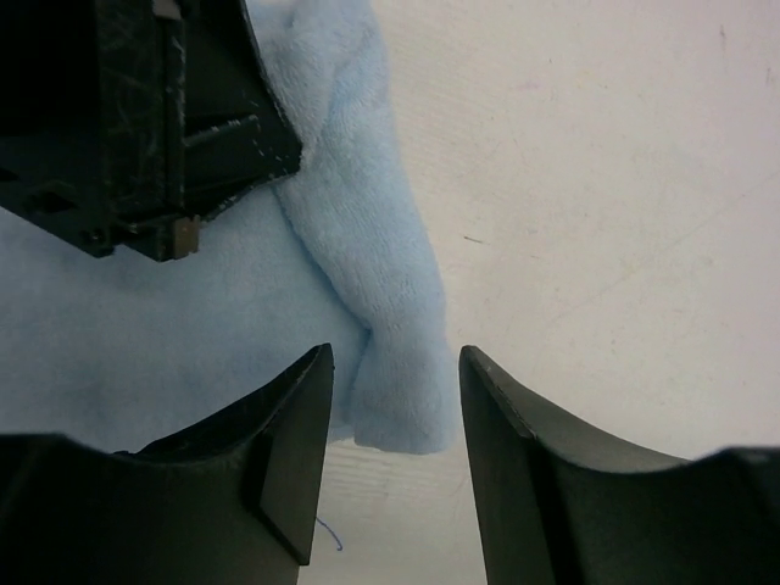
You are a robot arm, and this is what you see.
distance from fingertips to the towel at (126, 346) (cm):
11
